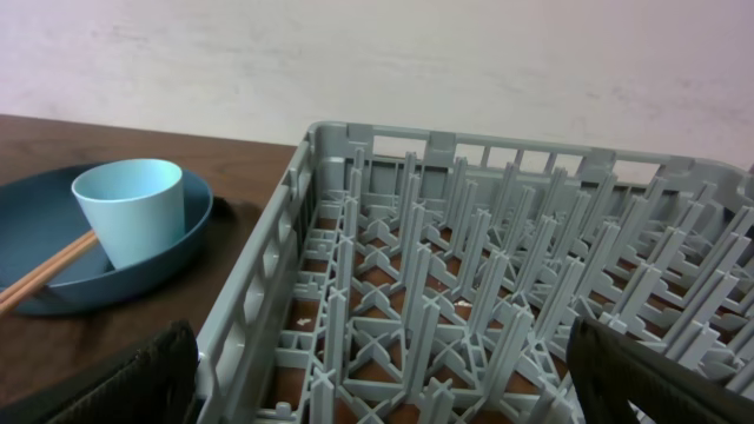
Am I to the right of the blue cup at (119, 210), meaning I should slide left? yes
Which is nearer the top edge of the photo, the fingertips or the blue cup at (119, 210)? The blue cup at (119, 210) is nearer the top of the photo than the fingertips.
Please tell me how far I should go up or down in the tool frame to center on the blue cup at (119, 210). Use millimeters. It's 44 mm down.
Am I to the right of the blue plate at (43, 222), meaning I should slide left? yes
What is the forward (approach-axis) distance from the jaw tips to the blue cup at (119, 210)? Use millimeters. Roughly 178 mm ahead of the tips.
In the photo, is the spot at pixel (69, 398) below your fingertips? Yes.
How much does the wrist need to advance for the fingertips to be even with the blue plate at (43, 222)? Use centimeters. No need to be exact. The blue plate at (43, 222) is 25 cm ahead.
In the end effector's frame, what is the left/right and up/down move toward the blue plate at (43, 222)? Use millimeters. You'd move 320 mm left and 90 mm down.
